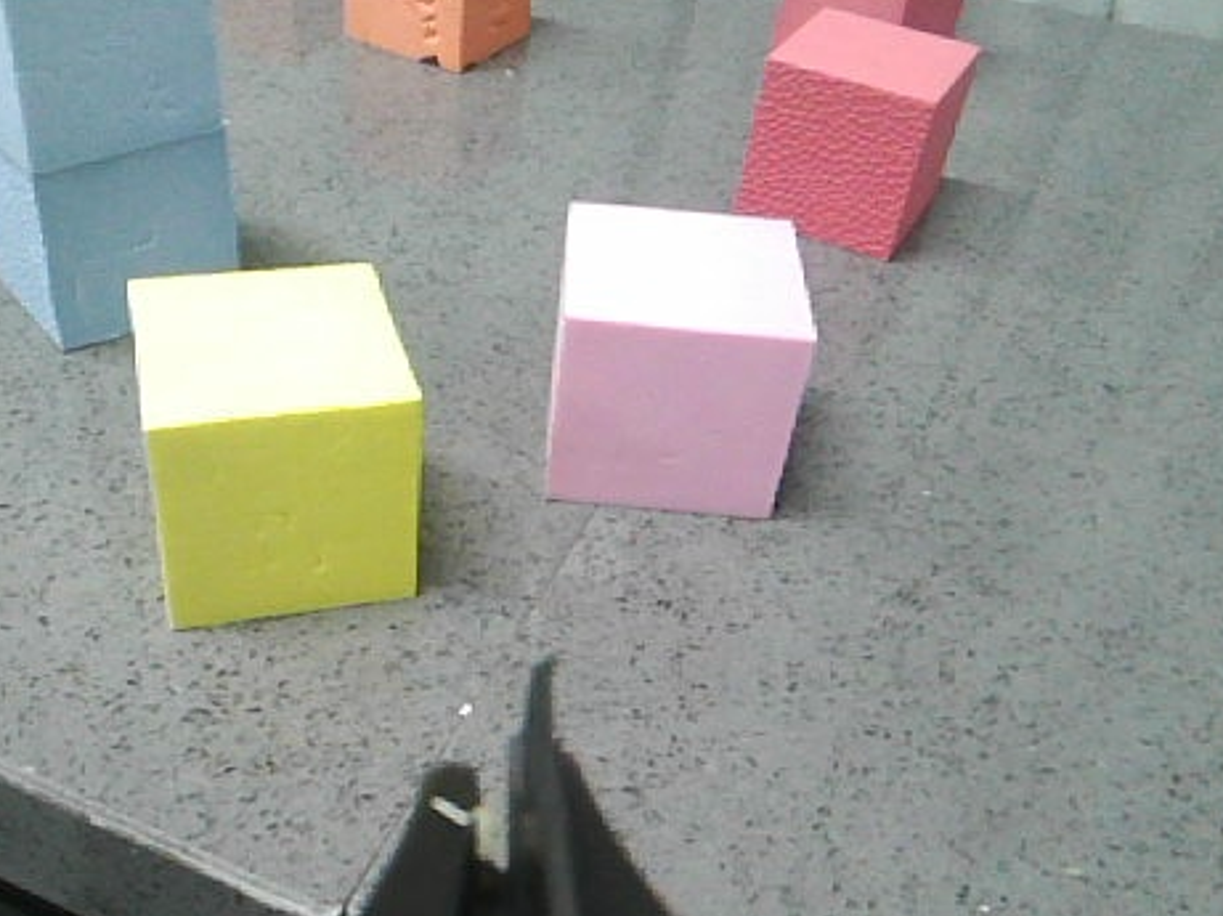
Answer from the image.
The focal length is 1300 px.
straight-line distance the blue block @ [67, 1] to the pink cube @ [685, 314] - 17.7 cm
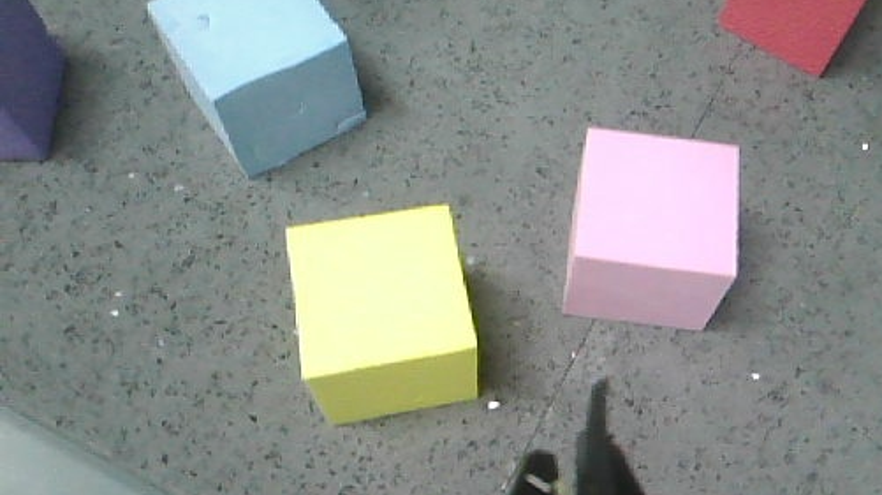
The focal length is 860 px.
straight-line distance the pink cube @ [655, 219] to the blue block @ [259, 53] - 17.2 cm
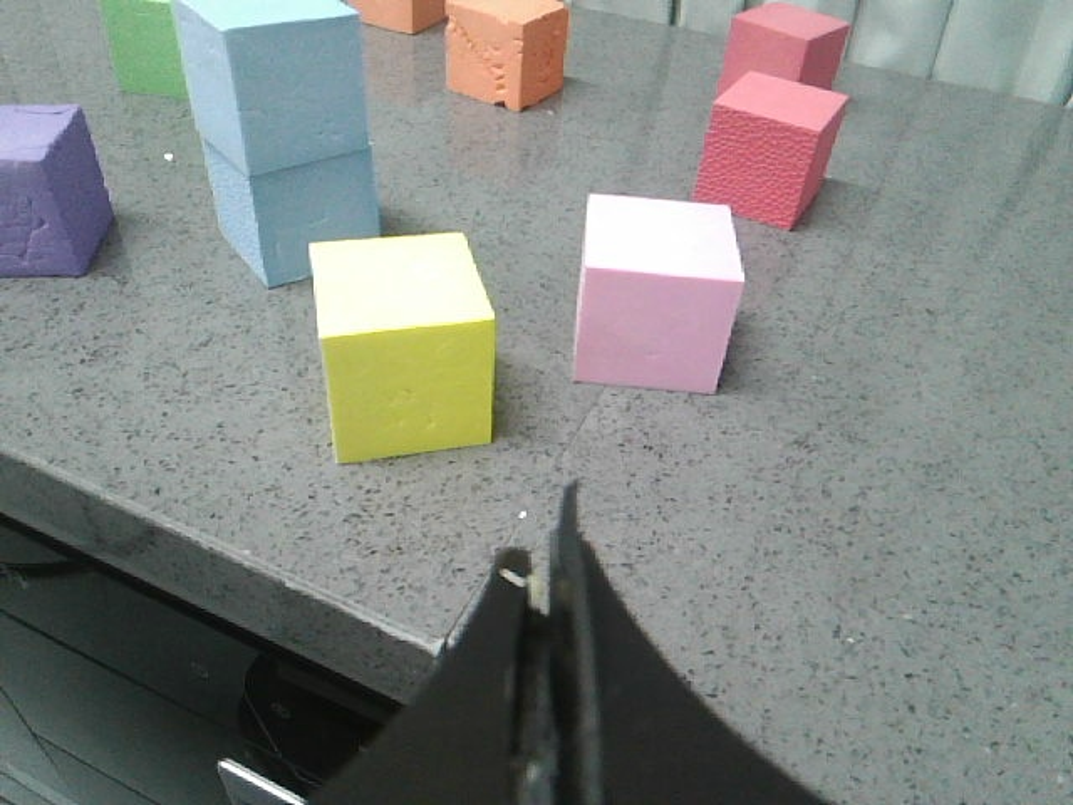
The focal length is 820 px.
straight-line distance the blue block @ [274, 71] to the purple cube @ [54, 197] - 12.1 cm
